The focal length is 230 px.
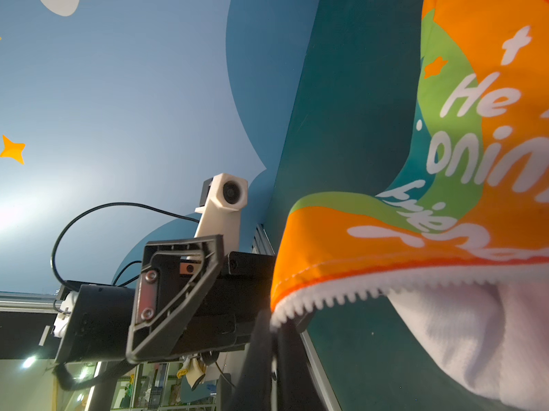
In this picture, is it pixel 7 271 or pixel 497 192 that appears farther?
pixel 7 271

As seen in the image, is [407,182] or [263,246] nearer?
[407,182]

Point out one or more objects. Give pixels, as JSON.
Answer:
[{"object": "white zipper teeth", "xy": [348, 295]}]

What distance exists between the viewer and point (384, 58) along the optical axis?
28.3 centimetres

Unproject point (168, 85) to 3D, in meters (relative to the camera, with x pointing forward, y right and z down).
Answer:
(0.549, -0.265, -0.281)

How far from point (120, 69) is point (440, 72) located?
2.084 ft

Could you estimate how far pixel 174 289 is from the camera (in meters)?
0.14

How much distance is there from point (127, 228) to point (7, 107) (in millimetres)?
360

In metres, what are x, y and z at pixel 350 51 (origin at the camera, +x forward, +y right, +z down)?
(0.360, 0.122, -0.233)

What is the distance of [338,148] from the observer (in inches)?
14.04

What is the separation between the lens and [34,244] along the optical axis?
1.929 ft

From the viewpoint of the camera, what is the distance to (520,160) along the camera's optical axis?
117 mm

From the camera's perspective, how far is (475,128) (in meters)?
0.14

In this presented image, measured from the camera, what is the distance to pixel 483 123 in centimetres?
13.3

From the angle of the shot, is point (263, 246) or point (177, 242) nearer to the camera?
point (177, 242)

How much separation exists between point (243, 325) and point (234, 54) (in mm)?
594

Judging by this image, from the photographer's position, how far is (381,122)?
0.892 feet

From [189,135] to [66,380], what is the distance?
528 mm
